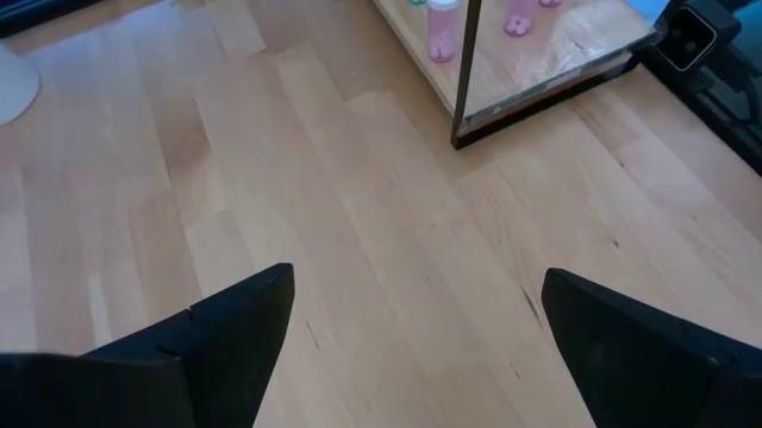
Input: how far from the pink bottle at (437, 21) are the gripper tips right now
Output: 27.9 centimetres
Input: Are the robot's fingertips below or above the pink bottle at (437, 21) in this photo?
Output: below
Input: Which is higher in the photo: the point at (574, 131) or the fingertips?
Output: the point at (574, 131)
